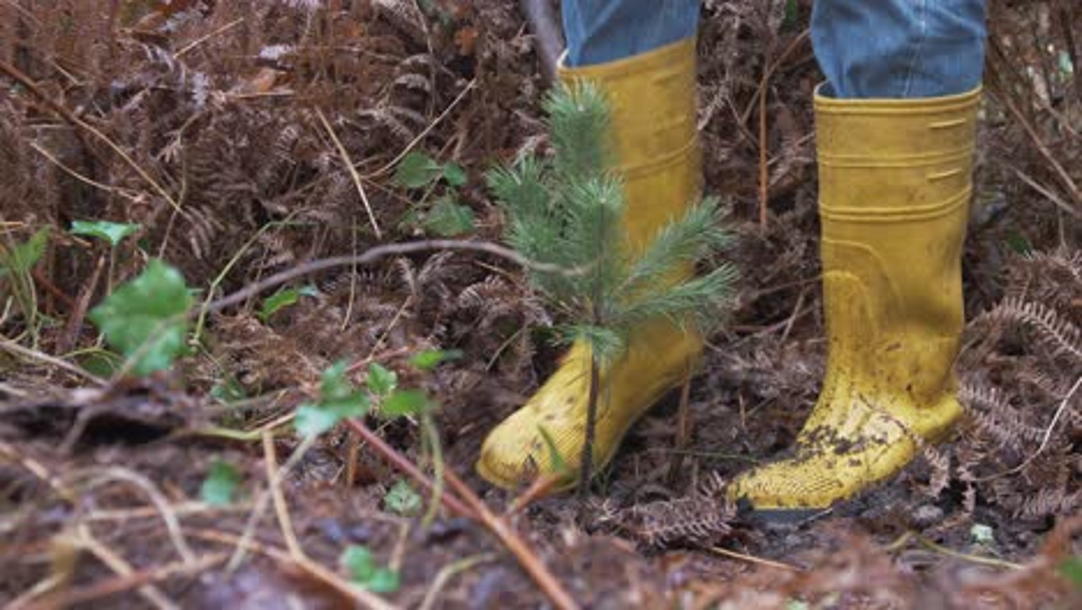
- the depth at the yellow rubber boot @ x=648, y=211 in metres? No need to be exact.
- Looks like 1.5 metres.
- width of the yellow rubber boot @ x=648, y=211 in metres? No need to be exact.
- About 0.1 metres across.
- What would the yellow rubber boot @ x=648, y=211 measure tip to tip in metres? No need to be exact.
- Around 0.4 metres, longest side.
